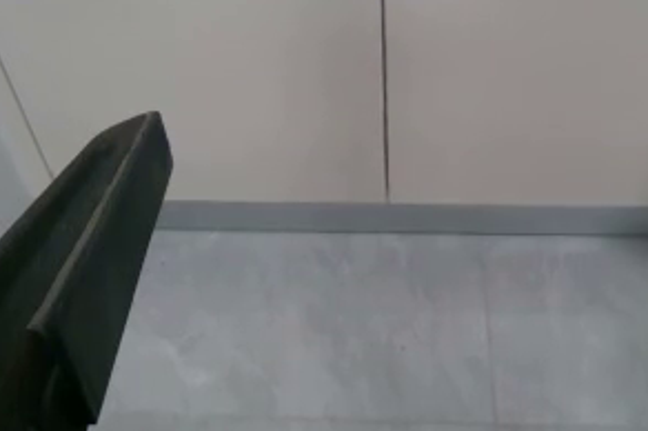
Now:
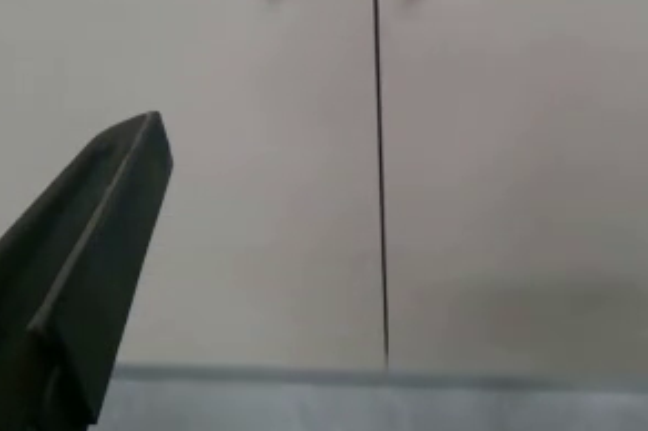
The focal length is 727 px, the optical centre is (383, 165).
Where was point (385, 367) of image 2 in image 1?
[386, 199]
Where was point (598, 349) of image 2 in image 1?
[555, 179]
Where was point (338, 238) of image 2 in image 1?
[350, 66]
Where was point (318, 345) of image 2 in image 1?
[333, 174]
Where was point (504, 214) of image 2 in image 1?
[476, 43]
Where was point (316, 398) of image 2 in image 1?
[329, 244]
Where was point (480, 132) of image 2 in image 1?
out of view
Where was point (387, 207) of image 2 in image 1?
[387, 37]
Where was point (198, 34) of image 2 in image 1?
out of view
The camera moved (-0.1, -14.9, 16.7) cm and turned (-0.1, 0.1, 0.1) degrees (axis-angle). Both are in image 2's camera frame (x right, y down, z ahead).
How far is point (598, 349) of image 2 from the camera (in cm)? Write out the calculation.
Match in image 1: (555, 179)
Lens distortion: small
With the camera's turn undone = (555, 179) rotated by (0.1, -0.1, -0.1) degrees = (554, 177)
Disparity in y = 177 - 349 = -172 px
Pixels from centre = 177 - 165 = 12 px
Depth = (focal length * move down - pixels from centre * move ahead) / disparity = (727 * (-14.9) - 12 * 16.7) / (-172) = (-10832.3 - 200.4) / (-172) = -11032.7 / (-172) = 64.1 cm
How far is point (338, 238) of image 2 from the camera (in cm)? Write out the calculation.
Match in image 1: (350, 66)
Lens distortion: small
With the camera's turn undone = (350, 66) rotated by (0.1, -0.1, -0.1) degrees = (349, 65)
Disparity in y = 65 - 238 = -173 px
Pixels from centre = 65 - 165 = -100 px
Depth = (focal length * move down - pixels from centre * move ahead) / disparity = (727 * (-14.9) - (-100) * 16.7) / (-173) = (-10832.3 - (-1670)) / (-173) = -9162.3 / (-173) = 53.0 cm
